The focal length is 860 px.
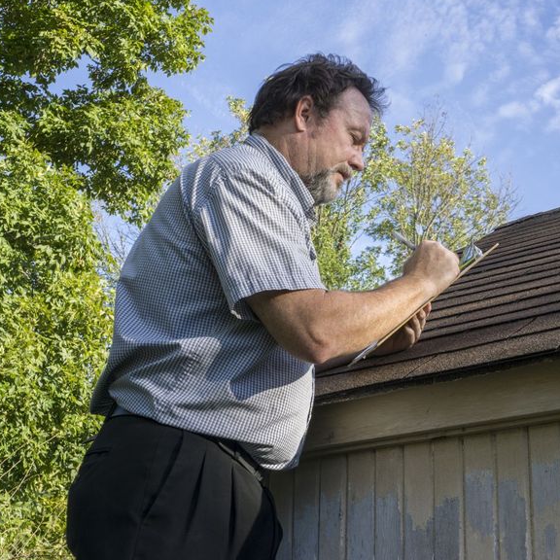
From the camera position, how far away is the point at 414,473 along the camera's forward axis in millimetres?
3477

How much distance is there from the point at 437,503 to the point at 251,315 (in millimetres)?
1608

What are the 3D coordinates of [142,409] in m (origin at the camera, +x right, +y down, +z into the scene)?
(-0.34, 0.33, 2.15)

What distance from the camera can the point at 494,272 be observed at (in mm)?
5184

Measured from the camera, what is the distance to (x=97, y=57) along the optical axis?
14.1 m

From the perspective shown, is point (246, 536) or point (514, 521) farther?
point (514, 521)

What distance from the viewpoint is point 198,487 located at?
82.1 inches

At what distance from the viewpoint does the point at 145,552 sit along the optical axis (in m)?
1.98

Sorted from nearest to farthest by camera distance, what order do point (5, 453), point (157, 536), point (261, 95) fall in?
point (157, 536) → point (261, 95) → point (5, 453)

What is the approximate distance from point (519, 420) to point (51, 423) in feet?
30.1

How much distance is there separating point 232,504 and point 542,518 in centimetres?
144

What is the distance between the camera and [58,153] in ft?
46.3

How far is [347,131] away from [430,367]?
3.74 feet

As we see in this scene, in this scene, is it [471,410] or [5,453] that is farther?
[5,453]

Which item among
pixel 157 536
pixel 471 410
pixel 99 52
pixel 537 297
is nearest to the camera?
pixel 157 536

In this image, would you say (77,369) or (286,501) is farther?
(77,369)

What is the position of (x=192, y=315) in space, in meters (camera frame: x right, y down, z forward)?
(-0.22, 0.09, 2.19)

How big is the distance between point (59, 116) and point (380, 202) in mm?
12569

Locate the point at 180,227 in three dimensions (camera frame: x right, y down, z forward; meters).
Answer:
(-0.27, -0.14, 2.31)

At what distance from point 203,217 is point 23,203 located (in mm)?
9946

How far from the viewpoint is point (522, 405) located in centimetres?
317

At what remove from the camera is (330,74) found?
8.85ft

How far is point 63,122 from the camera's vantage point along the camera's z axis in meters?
13.6
